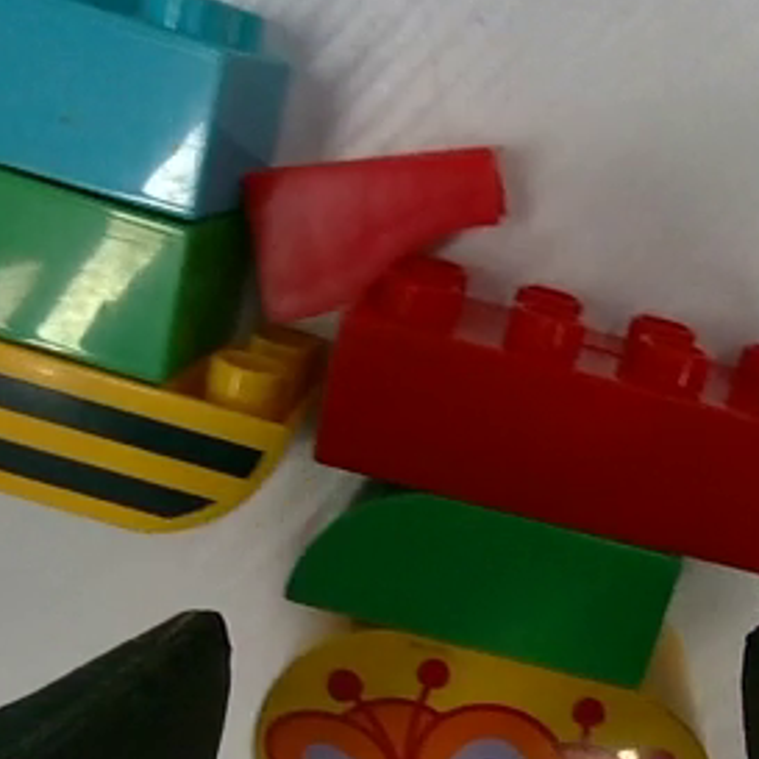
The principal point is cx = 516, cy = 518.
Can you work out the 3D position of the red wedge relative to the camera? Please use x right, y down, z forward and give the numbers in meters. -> (-0.019, -0.037, 0.138)
